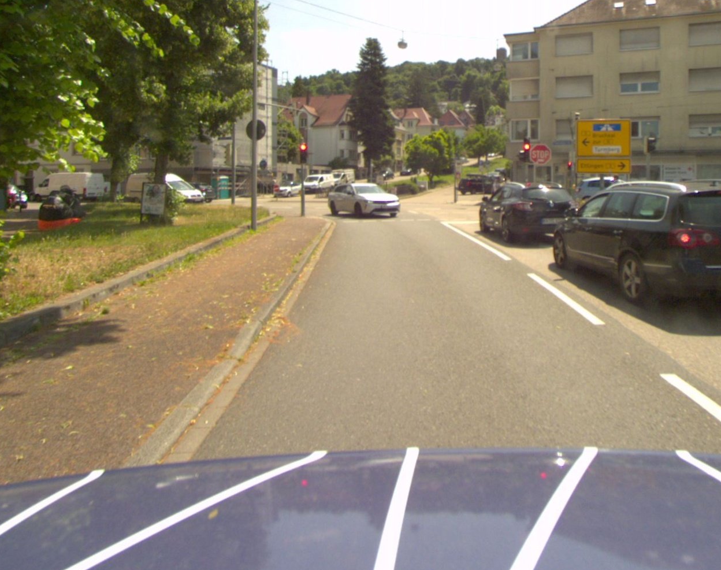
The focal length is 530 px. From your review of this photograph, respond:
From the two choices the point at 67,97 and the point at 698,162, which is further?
the point at 698,162

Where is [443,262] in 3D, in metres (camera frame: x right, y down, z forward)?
(1.72, -0.48, 10.63)

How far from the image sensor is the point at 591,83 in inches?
1296

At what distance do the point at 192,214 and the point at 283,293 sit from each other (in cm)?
1456

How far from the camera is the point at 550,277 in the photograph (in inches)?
343

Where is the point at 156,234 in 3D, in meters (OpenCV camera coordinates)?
(-4.99, -1.33, 13.62)

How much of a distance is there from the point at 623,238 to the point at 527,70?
109 ft

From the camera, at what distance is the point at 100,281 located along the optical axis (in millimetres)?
7631

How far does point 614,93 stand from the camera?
32.2 metres

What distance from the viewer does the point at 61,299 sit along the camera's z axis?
6519 mm

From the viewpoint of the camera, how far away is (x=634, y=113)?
31962 mm

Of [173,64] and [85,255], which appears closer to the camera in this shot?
[85,255]

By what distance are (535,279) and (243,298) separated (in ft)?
15.2

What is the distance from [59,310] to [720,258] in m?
7.12

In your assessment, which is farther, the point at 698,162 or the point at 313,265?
the point at 698,162

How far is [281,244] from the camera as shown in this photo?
43.5 feet

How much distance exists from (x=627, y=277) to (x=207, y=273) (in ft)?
21.7

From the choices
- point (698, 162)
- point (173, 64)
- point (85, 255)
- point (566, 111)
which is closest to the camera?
point (85, 255)

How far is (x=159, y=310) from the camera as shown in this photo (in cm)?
690

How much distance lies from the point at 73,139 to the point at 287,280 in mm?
3734

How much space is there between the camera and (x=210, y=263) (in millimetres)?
10368

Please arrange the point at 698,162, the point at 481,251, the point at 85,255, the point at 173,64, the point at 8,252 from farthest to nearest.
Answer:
the point at 698,162, the point at 173,64, the point at 481,251, the point at 85,255, the point at 8,252

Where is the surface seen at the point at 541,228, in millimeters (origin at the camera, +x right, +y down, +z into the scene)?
(4068, -1264, 11384)
